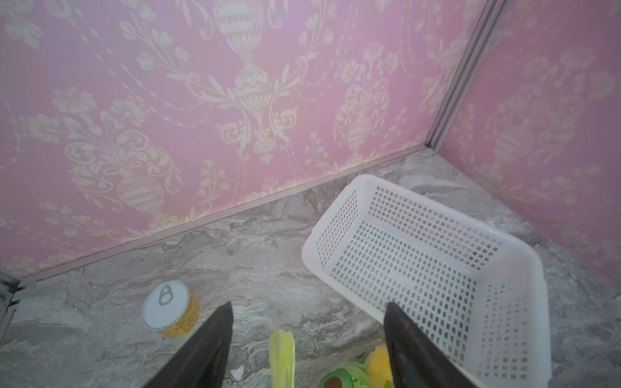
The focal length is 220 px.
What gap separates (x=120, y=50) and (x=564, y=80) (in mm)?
850

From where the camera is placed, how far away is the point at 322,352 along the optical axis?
0.375 m

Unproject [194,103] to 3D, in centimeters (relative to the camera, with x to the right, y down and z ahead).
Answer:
(-21.3, -15.2, 41.0)

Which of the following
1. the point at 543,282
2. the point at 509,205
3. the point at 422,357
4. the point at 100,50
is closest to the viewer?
the point at 422,357

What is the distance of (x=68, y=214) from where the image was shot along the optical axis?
1.448 feet

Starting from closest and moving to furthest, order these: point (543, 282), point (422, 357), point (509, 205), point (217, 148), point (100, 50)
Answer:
point (422, 357) < point (100, 50) < point (543, 282) < point (217, 148) < point (509, 205)

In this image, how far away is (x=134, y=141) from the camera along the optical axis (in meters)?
0.409

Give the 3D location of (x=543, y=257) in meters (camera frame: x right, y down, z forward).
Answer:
(0.527, 0.140, 0.486)

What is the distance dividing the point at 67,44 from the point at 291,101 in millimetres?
350

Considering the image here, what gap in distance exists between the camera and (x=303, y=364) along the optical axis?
1.194 feet

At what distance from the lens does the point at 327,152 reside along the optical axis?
24.70 inches

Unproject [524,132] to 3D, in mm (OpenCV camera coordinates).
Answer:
(555, -138, 557)

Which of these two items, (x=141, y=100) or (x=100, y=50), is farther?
(x=141, y=100)

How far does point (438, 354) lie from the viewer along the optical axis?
6.7 centimetres

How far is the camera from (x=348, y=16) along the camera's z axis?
0.426 meters

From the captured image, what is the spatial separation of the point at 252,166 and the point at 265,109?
14.3 centimetres

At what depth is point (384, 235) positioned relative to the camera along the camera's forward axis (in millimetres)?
521

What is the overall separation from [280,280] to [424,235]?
33.0 cm

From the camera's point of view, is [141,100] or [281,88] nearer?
[141,100]

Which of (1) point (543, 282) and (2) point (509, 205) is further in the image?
(2) point (509, 205)

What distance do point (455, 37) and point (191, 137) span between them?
0.686m

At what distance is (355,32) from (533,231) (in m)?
0.609

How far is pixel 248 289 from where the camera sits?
44.5 cm
